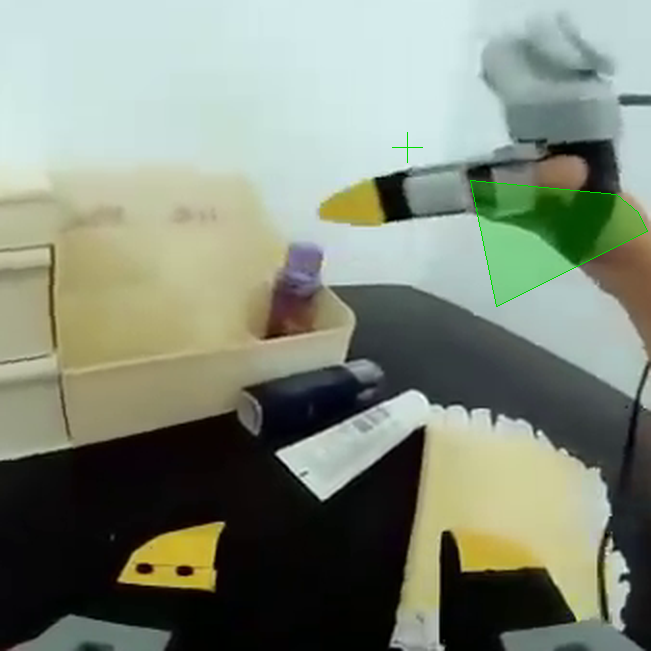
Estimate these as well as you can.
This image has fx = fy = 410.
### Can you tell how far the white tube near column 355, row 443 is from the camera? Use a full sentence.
The white tube near column 355, row 443 is at a depth of 25.2 centimetres.

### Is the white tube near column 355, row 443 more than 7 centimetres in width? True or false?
False.

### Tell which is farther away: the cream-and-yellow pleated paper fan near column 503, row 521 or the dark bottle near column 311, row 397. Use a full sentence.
Between the cream-and-yellow pleated paper fan near column 503, row 521 and the dark bottle near column 311, row 397, the one lying at greater depth is the dark bottle.

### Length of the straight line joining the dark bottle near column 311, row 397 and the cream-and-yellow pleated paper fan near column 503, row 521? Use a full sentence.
The segment joining the dark bottle near column 311, row 397 and the cream-and-yellow pleated paper fan near column 503, row 521 has a length of 14.7 centimetres.

